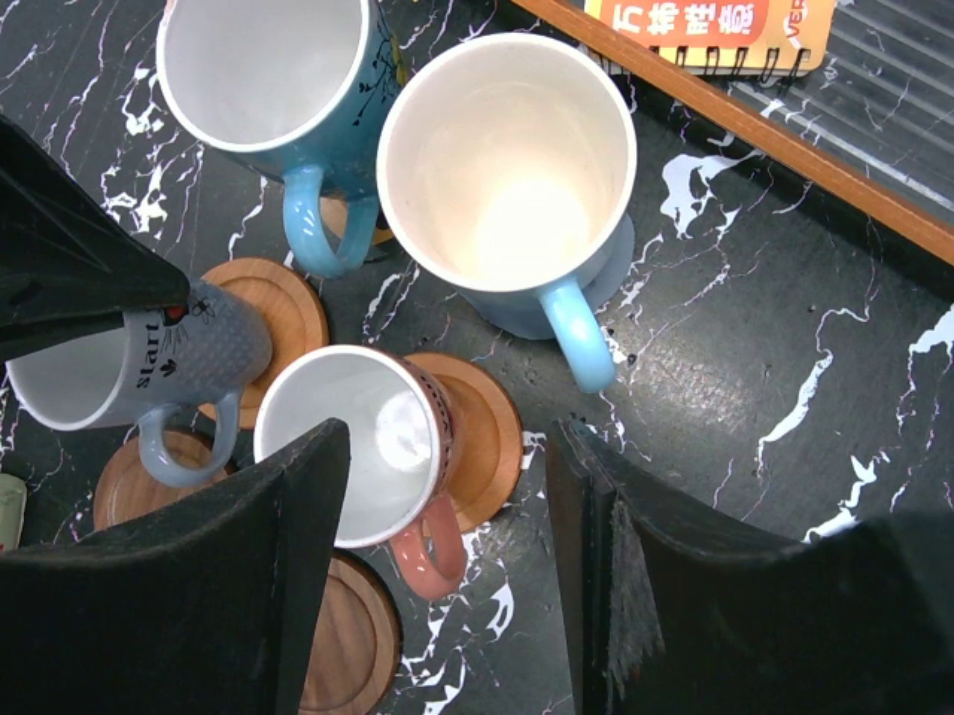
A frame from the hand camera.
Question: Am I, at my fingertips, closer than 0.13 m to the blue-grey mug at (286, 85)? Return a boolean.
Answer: false

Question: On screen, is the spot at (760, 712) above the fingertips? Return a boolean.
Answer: false

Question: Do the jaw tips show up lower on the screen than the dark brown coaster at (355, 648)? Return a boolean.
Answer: false

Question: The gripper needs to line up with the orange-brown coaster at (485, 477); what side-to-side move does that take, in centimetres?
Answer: right by 1.2

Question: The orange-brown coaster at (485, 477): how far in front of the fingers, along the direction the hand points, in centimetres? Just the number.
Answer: 5.3

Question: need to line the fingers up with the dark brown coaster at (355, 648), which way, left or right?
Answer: left

